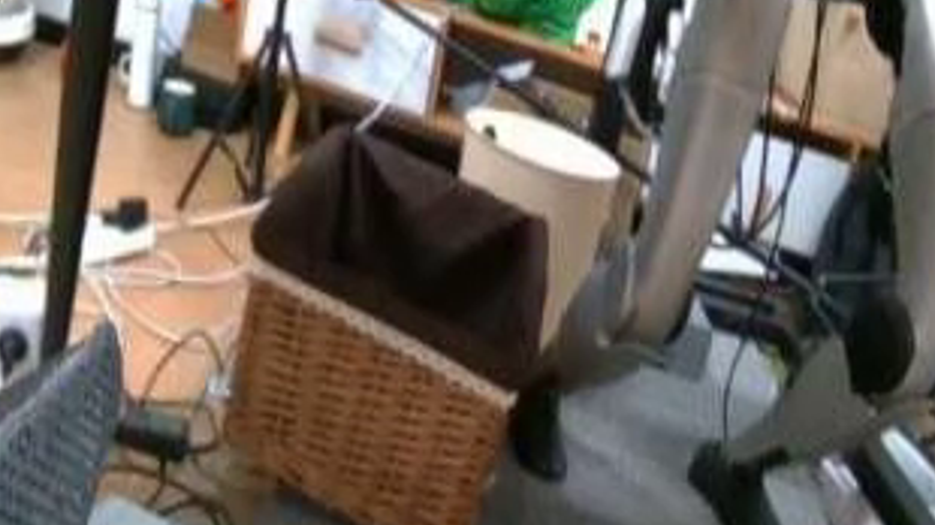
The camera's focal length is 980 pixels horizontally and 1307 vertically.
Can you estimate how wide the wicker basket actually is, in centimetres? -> Around 19.2 cm
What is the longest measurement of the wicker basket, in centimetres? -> Around 28.9 cm
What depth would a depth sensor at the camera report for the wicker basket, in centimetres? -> Around 107.2 cm
